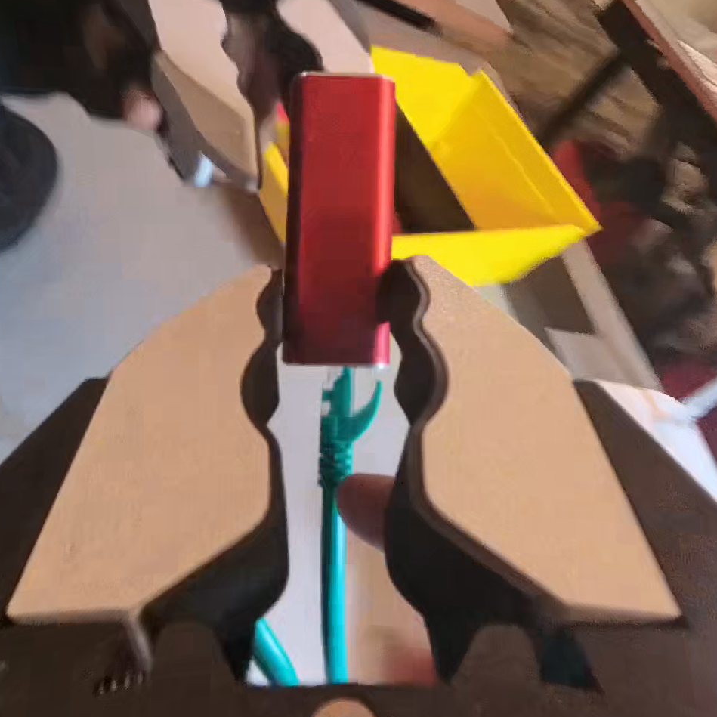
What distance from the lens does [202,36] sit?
0.20m

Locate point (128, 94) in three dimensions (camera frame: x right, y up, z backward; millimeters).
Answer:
(-97, 111, -244)

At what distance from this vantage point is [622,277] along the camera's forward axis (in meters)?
2.45

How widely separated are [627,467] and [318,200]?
3.16 inches

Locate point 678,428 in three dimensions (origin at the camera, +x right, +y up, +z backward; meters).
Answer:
(0.331, -0.070, -0.650)

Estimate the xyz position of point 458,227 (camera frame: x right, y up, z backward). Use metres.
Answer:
(0.084, 0.113, -0.514)

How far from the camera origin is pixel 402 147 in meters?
0.54

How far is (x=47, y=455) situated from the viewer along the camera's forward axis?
3.19 inches

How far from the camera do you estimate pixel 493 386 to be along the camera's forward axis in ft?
0.31

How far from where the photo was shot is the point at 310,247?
12.9 centimetres

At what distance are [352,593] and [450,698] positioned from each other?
1.096 ft

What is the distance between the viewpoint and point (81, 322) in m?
0.36

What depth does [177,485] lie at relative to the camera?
0.08m

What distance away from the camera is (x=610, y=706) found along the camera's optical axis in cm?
5.5
